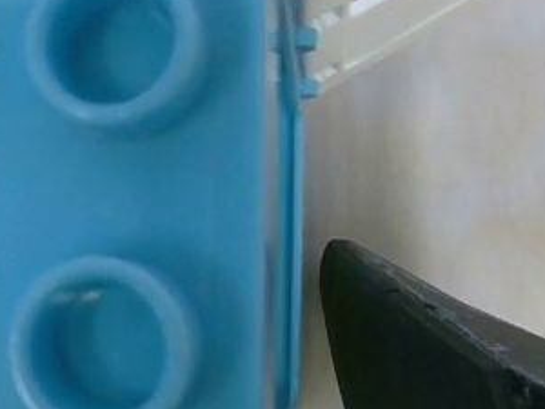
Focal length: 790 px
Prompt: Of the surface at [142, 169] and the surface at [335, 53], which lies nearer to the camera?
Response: surface at [142, 169]

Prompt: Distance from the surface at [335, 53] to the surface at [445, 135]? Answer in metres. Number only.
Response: 0.033

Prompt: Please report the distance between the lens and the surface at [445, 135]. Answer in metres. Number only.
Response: 0.160

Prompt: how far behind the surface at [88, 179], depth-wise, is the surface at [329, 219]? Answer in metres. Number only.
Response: 0.087

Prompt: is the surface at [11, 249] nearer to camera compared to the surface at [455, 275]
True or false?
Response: true

